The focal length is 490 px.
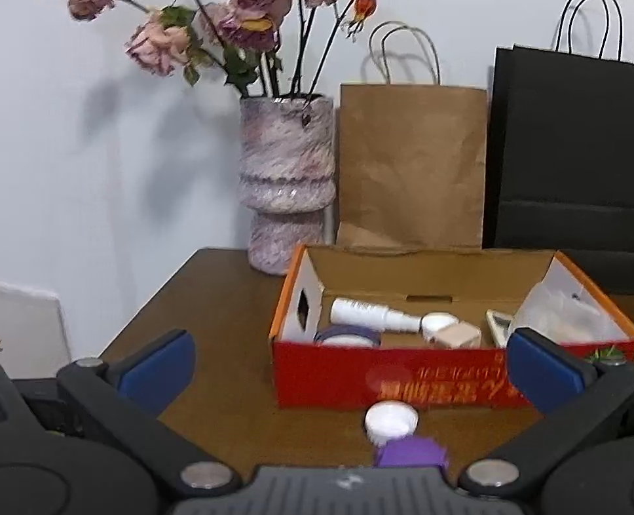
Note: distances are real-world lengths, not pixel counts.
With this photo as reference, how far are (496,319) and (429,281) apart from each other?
0.363 feet

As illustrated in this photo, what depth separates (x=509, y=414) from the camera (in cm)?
39.8

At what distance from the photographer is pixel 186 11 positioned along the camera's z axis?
55.5 cm

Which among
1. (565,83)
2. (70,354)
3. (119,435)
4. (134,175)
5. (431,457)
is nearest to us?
(119,435)

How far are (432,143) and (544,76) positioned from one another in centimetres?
17.8

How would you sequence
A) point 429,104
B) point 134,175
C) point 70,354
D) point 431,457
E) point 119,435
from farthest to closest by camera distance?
point 70,354
point 134,175
point 429,104
point 431,457
point 119,435

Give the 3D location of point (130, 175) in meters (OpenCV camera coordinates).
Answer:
(-0.320, -0.134, 0.786)

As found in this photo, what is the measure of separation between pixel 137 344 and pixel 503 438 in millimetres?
374

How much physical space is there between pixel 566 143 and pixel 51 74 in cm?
84.1

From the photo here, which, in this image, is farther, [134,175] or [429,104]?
[134,175]

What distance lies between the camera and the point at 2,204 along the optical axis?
2.783 feet

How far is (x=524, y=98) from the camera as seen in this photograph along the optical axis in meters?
0.556

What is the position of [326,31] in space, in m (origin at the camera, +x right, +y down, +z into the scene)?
(0.010, -0.327, 0.658)

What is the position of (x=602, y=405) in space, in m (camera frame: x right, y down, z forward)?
(0.051, 0.029, 0.076)

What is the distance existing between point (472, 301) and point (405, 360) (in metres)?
0.257

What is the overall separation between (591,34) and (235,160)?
592mm

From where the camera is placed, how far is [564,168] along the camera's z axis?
0.574 metres

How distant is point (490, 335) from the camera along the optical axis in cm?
52.8

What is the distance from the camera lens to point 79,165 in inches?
31.24

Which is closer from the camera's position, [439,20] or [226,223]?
[439,20]

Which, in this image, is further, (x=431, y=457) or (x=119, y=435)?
(x=431, y=457)

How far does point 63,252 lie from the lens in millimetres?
864

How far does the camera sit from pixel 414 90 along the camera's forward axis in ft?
2.050
